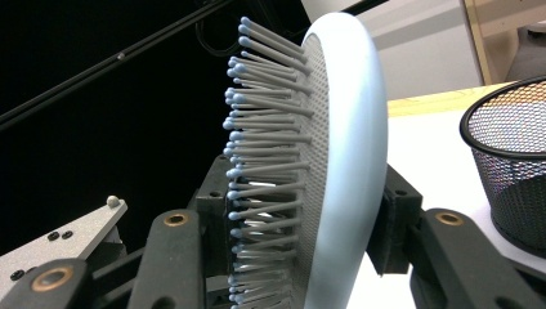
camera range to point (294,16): 137 centimeters
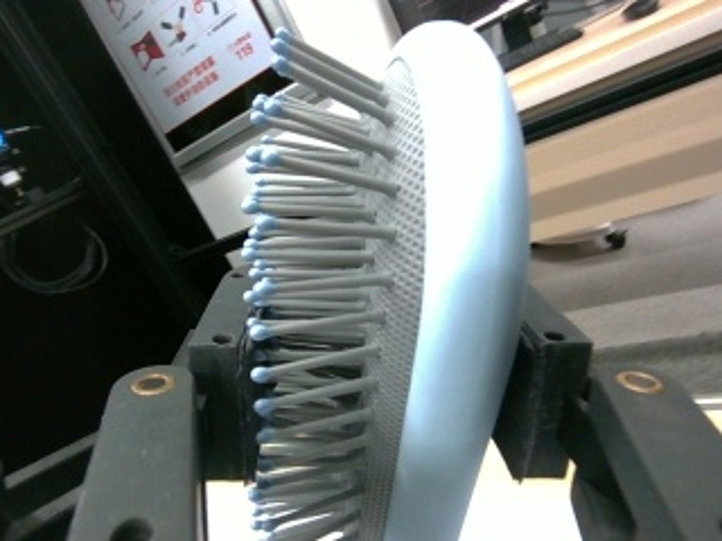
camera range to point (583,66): 104 centimeters
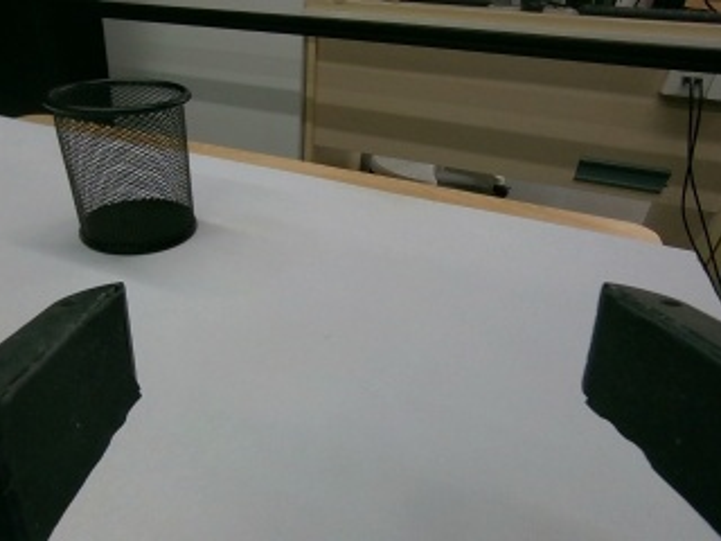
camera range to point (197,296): 28 centimeters
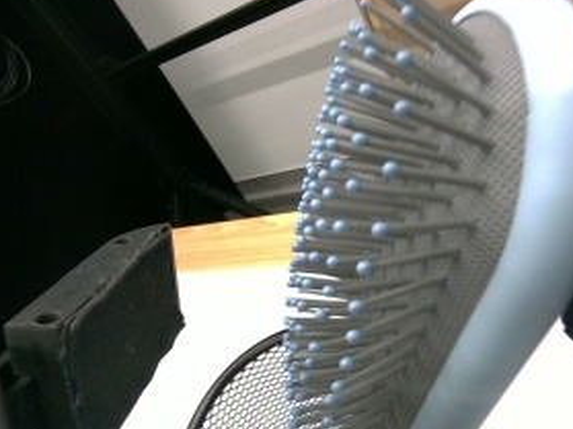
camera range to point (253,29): 137 centimeters
